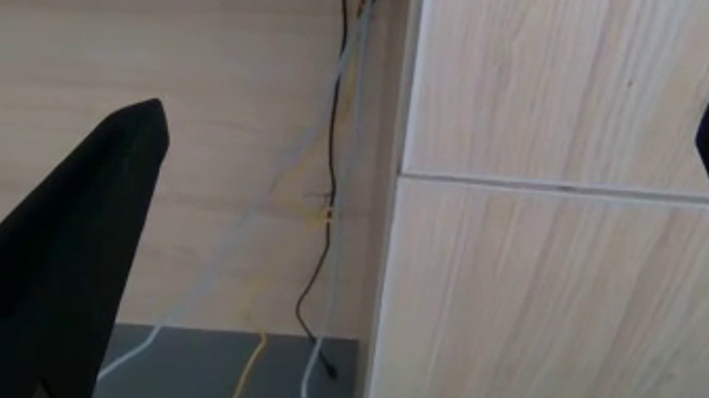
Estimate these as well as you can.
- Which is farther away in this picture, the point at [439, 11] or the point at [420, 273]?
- The point at [420, 273]
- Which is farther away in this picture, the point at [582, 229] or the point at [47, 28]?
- The point at [47, 28]
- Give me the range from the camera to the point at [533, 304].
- About 18.1 inches
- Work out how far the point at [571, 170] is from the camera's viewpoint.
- About 16.0 inches
